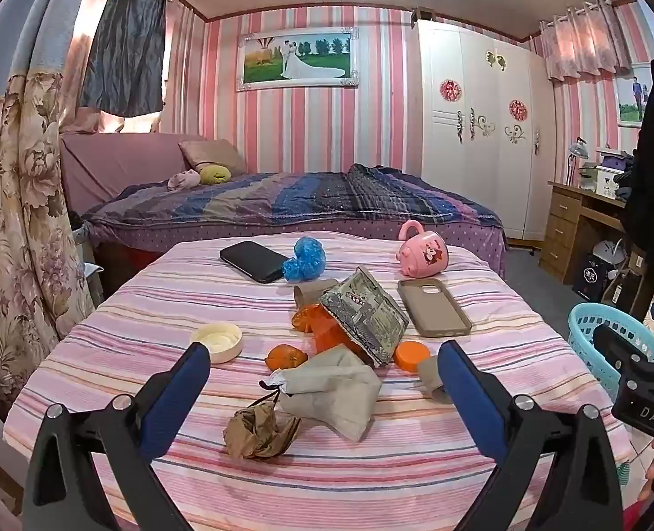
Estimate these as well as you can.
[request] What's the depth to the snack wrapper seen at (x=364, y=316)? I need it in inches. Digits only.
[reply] 10.8
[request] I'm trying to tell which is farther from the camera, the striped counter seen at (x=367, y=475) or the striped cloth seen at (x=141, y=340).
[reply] striped cloth
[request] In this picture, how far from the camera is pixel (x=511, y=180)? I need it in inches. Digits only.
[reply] 84.6
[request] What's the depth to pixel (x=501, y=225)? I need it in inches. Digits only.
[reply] 39.8
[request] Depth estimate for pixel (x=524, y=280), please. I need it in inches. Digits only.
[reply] 64.6
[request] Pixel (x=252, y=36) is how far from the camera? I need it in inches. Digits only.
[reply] 88.6
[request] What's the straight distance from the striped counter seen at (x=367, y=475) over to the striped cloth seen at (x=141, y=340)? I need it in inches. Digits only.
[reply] 11.6
